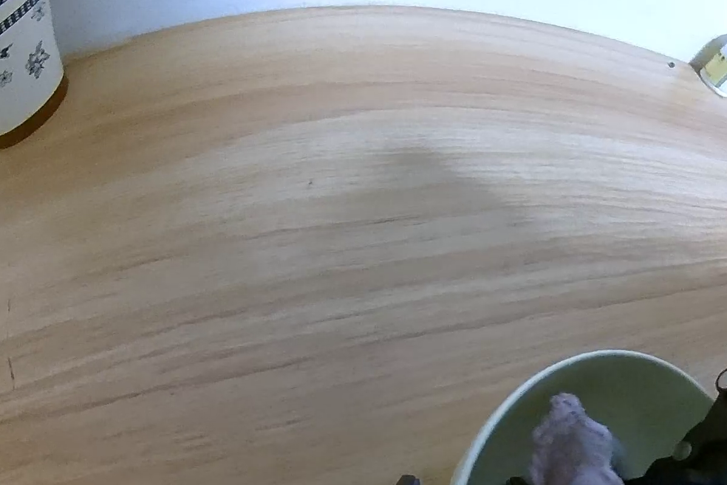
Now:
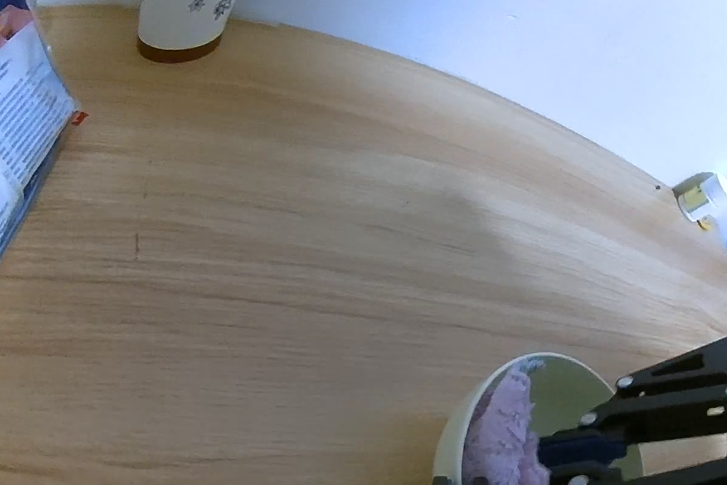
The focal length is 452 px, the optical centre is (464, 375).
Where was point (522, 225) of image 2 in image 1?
[494, 155]
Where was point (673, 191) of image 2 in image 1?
[691, 65]
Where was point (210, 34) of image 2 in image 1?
[45, 92]
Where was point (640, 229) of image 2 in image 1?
[662, 119]
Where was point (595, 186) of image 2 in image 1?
[588, 80]
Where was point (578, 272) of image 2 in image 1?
[591, 197]
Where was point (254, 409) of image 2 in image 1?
out of view
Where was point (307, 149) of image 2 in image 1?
[171, 167]
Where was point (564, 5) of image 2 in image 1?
out of view
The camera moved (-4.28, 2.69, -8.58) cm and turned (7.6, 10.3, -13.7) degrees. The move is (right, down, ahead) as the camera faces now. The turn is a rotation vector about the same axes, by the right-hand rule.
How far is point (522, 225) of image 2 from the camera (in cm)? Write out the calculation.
Same point in image 1: (494, 155)
Lens distortion: too large to triangulate
Depth: about 31.0 cm
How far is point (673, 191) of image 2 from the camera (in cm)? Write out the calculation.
Same point in image 1: (691, 65)
Lens distortion: too large to triangulate
Depth: about 48.3 cm
